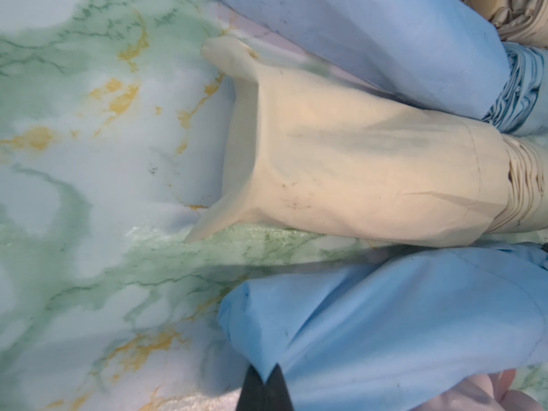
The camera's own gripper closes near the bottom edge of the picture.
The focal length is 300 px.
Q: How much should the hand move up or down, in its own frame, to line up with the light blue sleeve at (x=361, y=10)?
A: 100 mm up
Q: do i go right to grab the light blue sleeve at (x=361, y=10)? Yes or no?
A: Yes
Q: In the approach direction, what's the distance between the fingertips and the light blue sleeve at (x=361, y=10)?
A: ~77 mm
